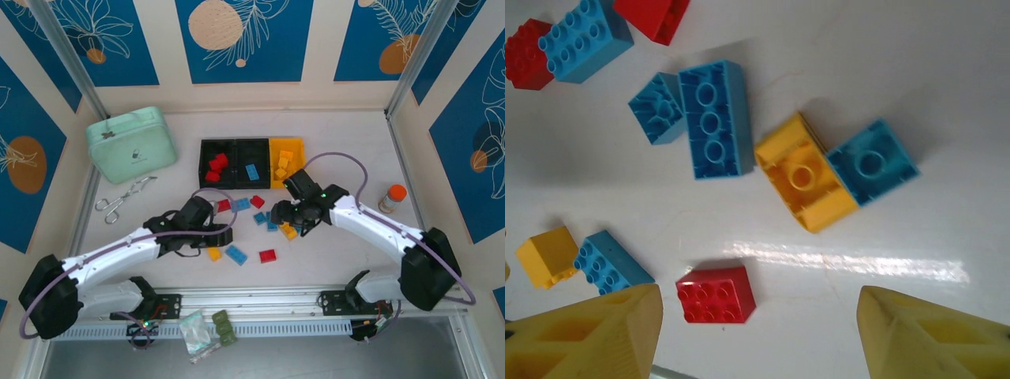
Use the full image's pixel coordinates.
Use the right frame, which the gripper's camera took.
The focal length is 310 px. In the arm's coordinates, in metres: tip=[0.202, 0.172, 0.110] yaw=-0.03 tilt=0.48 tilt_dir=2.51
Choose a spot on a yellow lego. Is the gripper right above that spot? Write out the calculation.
Yellow lego: pixel (805, 184)
Where the gripper would land: (818, 225)
Offset right in the picture ≈ -0.008 m
Offset up in the picture ≈ 0.022 m
Picture right, in the arm's axes = (cos(yaw), sin(yaw)) = (cos(-0.03), sin(-0.03)) = (1.000, -0.030)
Picture up, in the arm's axes = (-sin(yaw), cos(yaw)) = (0.030, 1.000)
Move = offset right × picture right + offset up × picture up = -0.008 × (1.000, -0.030) + 0.022 × (0.030, 1.000) = (-0.007, 0.022) m
Target = tip + move = (0.202, 0.172) + (-0.007, 0.022) = (0.195, 0.194) m
Length of the move = √((-0.007)² + 0.022²) = 0.023 m
Lined up (within 0.02 m)? 0.023 ≥ 0.02, so no
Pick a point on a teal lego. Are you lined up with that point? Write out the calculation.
Teal lego: pixel (872, 162)
Where the gripper would land: (818, 225)
Offset right in the picture ≈ 0.025 m
Offset up in the picture ≈ 0.035 m
Picture right, in the arm's axes = (cos(yaw), sin(yaw)) = (cos(-0.03), sin(-0.03)) = (1.000, -0.030)
Picture up, in the arm's axes = (-sin(yaw), cos(yaw)) = (0.030, 1.000)
Move = offset right × picture right + offset up × picture up = 0.025 × (1.000, -0.030) + 0.035 × (0.030, 1.000) = (0.026, 0.034) m
Target = tip + move = (0.202, 0.172) + (0.026, 0.034) = (0.228, 0.206) m
Length of the move = √(0.026² + 0.034²) = 0.043 m
Lined up (within 0.02 m)? 0.043 ≥ 0.02, so no
